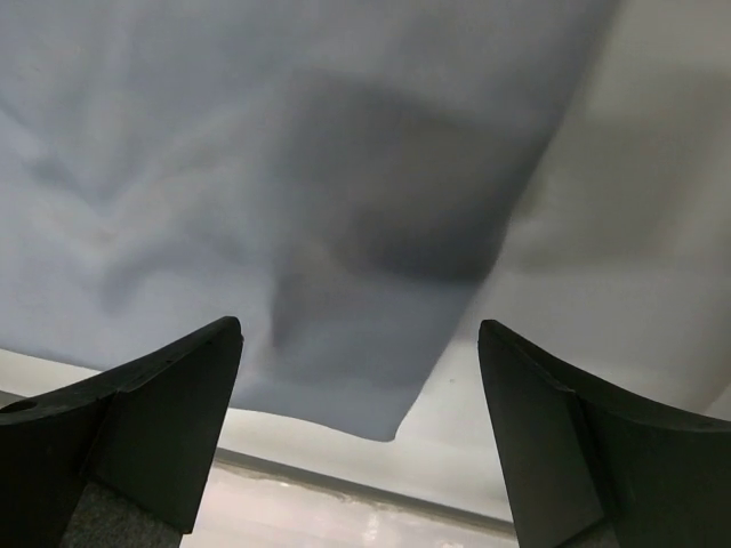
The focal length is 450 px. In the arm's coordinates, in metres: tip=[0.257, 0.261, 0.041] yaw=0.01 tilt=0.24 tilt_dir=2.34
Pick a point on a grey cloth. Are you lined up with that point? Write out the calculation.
Grey cloth: at (305, 168)
Going straight down, the gripper lands at: (371, 278)
Error right in the image ~ -0.021 m
Error up in the image ~ 0.044 m
Image right, in the arm's axes = (cos(yaw), sin(yaw)) = (cos(0.01), sin(0.01)) = (1.000, 0.010)
Image up, in the arm's axes = (-sin(yaw), cos(yaw)) = (-0.010, 1.000)
Move = error right * image right + error up * image up = -0.021 * (1.000, 0.010) + 0.044 * (-0.010, 1.000) = (-0.021, 0.044) m
Goal = tip + move = (0.257, 0.261) + (-0.021, 0.044) = (0.236, 0.305) m
Distance to move = sqrt((-0.021)**2 + 0.044**2) = 0.049 m
Lined up (within 0.02 m)? 0.049 >= 0.02, so no
